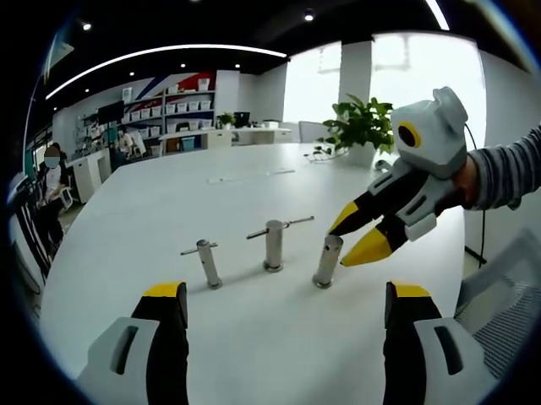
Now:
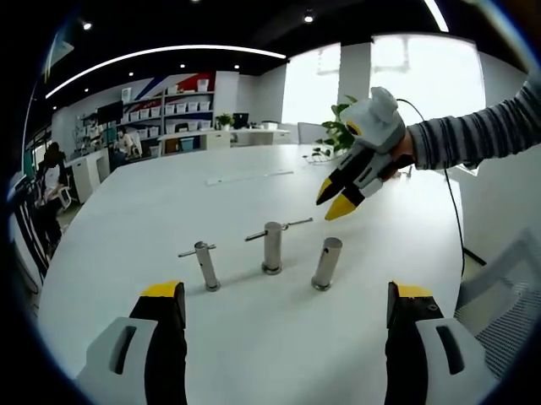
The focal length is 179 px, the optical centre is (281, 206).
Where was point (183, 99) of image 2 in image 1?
[183, 99]
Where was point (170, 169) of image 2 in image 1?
[171, 168]
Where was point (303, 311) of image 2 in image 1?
[304, 309]
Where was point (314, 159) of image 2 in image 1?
[315, 158]
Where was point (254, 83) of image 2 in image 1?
[254, 82]
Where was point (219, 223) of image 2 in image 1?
[221, 221]
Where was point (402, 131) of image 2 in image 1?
moved
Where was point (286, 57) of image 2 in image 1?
[286, 56]
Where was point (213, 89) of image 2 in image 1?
[214, 89]
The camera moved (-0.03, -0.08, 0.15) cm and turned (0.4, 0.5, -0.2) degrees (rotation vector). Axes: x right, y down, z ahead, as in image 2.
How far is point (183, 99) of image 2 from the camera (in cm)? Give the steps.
Match in image 1: (183, 99)
Lens distortion: too large to triangulate
Depth ≈ 381.5 cm
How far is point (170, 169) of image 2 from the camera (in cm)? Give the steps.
Match in image 1: (171, 168)
Lens distortion: too large to triangulate
Depth ≈ 60.6 cm
